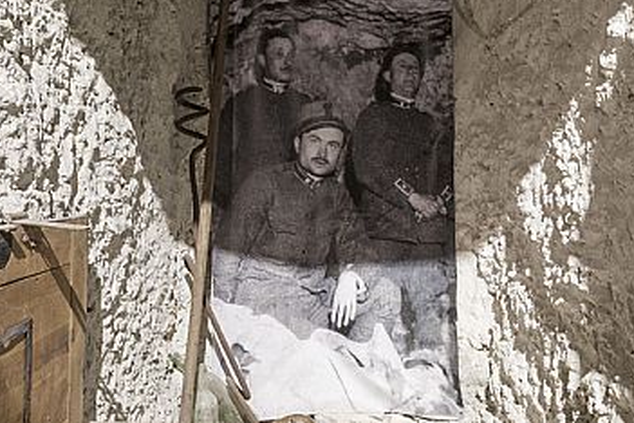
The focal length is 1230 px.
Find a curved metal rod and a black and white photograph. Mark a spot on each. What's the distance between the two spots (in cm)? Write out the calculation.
Curved metal rod: pixel (194, 134), depth ≈ 471.3 cm
Black and white photograph: pixel (336, 156), depth ≈ 481.0 cm
Gap in the image plane ≈ 55.5 cm
Depth gap = 481.0 - 471.3 = 9.7 cm
Total distance = √(gap in the image plane² + depth gap²) = √(55.5² + 9.7²) = 56.3 cm
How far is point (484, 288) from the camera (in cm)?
466.5
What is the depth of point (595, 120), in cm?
391.1
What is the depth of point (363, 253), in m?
4.780
